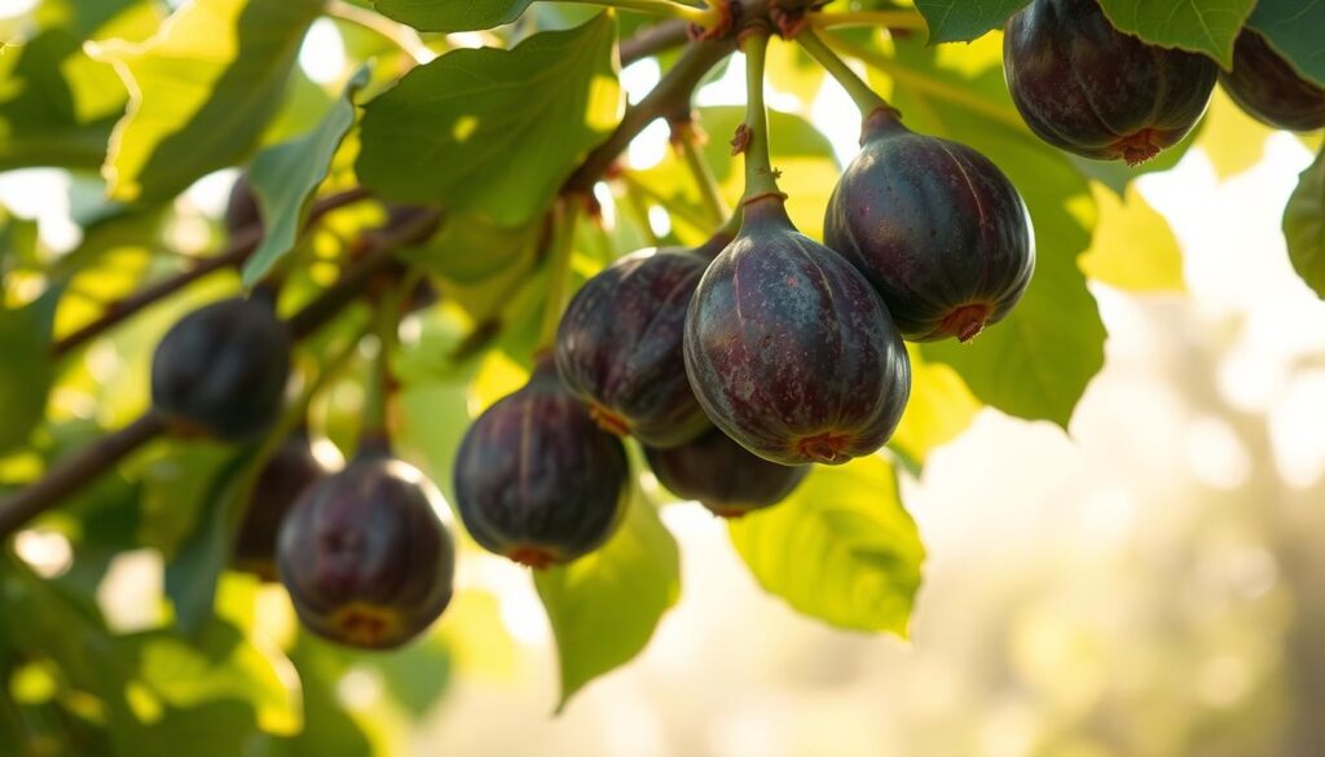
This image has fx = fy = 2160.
The depth of the fig stem near (757, 120) is 491 mm.
Measured point to point, the fig near (793, 346) and the fig stem near (757, 120) are 80 mm apart.
The fig near (793, 346) appears at a camera distance of 431 mm.
The estimated distance from the spot at (814, 286) to the spot at (245, 128) is 247 mm.
The depth at the spot at (814, 286) is 435 mm.
Of the spot at (1090, 356) and the spot at (1277, 25), the lower depth value goes to the spot at (1277, 25).
